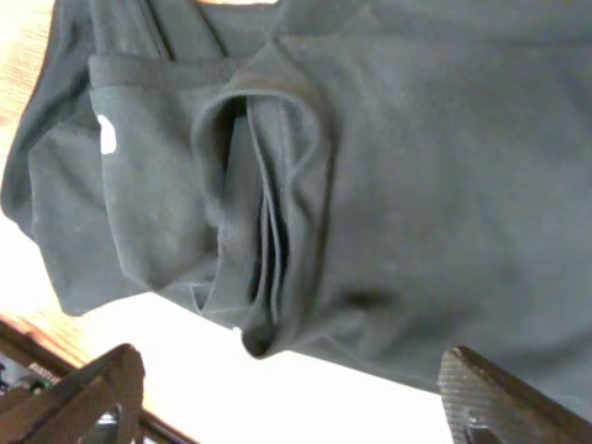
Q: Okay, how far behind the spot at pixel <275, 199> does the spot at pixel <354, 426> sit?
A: 2.6in
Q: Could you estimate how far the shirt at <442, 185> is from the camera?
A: 8.1in
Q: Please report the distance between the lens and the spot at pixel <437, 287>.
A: 8.6in
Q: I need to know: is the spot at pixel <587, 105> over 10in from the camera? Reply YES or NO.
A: NO
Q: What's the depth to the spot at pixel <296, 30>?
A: 8.4in
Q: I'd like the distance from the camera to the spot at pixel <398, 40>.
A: 7.7in
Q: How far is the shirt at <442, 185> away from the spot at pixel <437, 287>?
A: 2.2in
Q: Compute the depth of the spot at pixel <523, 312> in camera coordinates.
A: 8.1in
